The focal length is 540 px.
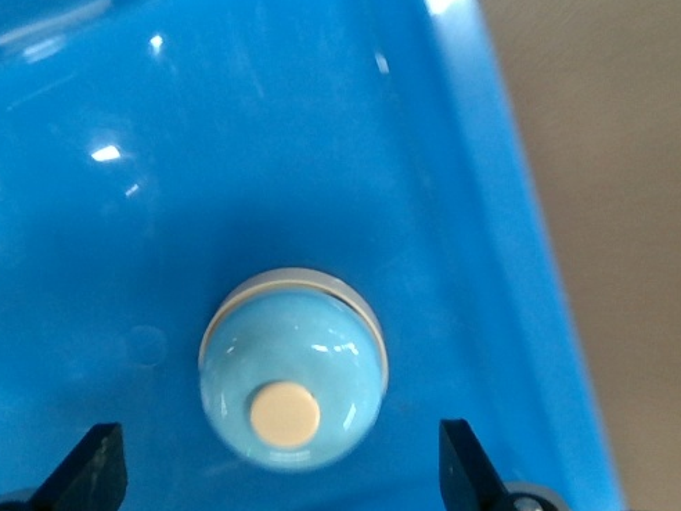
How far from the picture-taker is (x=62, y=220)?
0.185 metres

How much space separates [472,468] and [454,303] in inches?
2.99

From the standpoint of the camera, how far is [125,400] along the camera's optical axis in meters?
0.204

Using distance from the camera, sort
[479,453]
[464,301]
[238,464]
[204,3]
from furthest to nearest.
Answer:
[238,464] → [464,301] → [204,3] → [479,453]

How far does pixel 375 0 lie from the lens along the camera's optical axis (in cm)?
16.2

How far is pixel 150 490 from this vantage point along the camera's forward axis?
0.214 m

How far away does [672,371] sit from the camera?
0.205m

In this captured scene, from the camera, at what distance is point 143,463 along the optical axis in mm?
211

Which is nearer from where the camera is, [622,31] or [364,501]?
[622,31]

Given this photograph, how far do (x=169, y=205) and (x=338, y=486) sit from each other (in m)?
0.127

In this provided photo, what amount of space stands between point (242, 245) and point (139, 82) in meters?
0.065

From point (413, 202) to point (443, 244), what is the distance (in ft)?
0.059

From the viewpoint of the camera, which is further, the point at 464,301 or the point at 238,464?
the point at 238,464

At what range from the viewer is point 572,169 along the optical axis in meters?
0.186

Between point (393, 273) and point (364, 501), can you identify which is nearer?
point (393, 273)

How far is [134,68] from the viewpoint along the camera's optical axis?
0.562 ft

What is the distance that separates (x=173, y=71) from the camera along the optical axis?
0.172 metres

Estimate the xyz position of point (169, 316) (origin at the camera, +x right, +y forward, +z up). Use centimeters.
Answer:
(-6.3, 19.6, -2.2)

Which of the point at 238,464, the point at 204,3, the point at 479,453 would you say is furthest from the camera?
the point at 238,464

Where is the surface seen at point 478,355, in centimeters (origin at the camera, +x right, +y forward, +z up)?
(4.9, 19.5, -3.5)

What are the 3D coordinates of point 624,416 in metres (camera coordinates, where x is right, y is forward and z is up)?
(0.108, 0.209, -0.061)

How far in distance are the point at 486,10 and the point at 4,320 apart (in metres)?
0.204

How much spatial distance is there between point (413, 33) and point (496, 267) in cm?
7.2
